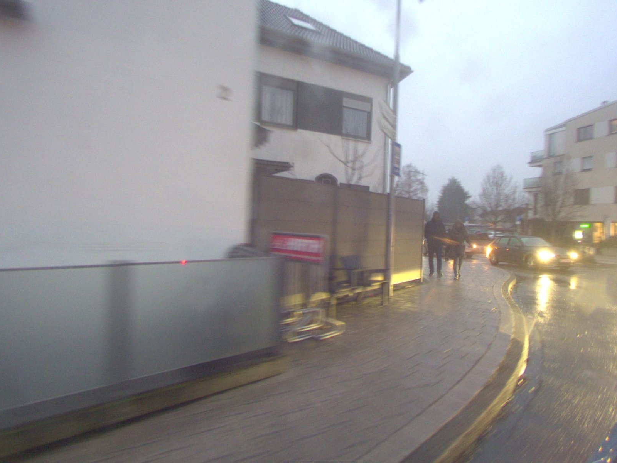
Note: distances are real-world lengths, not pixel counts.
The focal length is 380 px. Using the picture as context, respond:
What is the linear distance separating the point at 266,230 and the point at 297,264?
83 centimetres

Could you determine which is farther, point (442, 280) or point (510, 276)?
point (510, 276)

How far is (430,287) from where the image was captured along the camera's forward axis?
8214mm

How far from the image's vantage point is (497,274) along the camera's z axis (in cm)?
1157

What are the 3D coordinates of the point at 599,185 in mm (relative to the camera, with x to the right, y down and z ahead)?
(27895, -4255, 35343)

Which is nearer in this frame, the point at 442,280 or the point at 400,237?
the point at 400,237

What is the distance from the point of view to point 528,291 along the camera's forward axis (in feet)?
30.5

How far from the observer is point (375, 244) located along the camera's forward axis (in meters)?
7.56

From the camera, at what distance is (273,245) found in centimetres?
519

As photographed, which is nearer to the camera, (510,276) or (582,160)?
(510,276)

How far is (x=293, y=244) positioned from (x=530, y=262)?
14437 mm

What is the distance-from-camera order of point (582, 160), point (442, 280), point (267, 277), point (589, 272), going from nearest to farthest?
point (267, 277), point (442, 280), point (589, 272), point (582, 160)

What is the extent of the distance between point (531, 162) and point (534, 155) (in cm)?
87

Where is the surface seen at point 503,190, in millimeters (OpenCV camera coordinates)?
(21409, -4388, 41090)

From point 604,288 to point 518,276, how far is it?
216cm

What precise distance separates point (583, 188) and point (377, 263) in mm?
33504

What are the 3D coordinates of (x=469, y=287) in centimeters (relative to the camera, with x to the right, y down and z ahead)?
(362, 120, 844)

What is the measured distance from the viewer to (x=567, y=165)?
38.9 metres

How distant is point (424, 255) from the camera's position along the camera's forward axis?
367 inches

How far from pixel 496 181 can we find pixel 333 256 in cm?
3921

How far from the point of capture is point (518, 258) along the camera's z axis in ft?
54.1

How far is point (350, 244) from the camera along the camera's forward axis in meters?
6.95

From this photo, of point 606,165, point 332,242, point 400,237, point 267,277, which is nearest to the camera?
point 267,277
